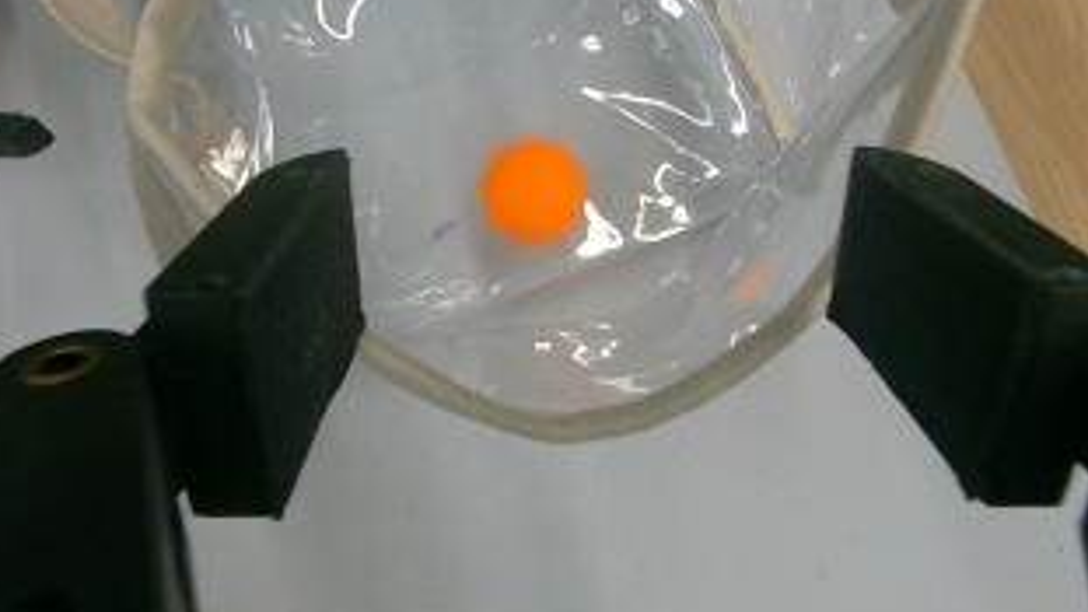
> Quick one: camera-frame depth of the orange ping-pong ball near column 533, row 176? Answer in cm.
31.8 cm.
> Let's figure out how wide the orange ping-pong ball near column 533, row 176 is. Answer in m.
0.043 m.
